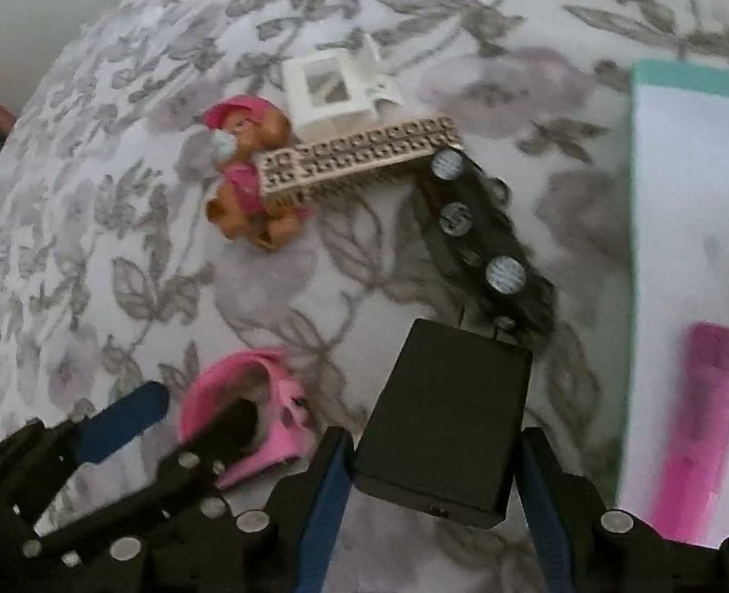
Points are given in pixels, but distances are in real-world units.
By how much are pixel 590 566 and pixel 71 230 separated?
37.3cm

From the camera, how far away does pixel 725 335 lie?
10.3 cm

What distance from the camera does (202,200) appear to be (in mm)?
230

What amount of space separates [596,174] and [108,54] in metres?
0.538

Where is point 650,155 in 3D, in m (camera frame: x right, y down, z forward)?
(0.108, -0.057, 0.139)

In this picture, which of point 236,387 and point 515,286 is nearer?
point 515,286

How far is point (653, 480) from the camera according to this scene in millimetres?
109

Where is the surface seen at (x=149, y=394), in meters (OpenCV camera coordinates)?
(-0.100, 0.043, 0.184)

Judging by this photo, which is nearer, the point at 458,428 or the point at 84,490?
the point at 458,428

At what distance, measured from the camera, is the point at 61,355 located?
0.833ft

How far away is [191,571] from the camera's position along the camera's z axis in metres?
0.065

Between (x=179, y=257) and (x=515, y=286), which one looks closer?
(x=515, y=286)

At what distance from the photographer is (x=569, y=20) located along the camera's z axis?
0.174m

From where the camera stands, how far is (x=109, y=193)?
0.279 metres

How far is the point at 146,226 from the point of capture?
24.6cm

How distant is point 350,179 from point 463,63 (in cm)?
8.7

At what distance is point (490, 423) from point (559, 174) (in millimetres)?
101

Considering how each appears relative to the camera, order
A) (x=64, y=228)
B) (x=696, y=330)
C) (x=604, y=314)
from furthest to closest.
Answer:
(x=64, y=228) > (x=604, y=314) > (x=696, y=330)

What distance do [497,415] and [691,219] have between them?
103mm

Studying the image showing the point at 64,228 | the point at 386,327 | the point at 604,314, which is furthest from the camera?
the point at 64,228

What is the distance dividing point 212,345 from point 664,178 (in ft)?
0.667

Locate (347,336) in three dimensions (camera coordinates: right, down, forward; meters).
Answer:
(-0.007, 0.015, 0.170)

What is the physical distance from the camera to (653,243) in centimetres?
13.1
